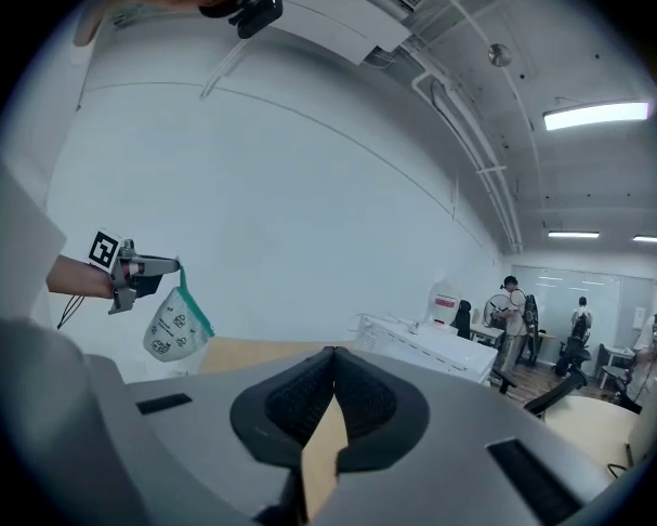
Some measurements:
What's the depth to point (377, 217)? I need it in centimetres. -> Its depth is about 117.9 cm.
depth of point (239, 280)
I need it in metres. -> 0.808 m.
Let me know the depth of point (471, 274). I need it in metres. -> Roughly 2.104 m.
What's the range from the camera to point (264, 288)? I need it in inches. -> Looks like 34.1 in.
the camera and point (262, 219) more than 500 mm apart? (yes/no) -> Yes
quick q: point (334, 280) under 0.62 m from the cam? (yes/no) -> No
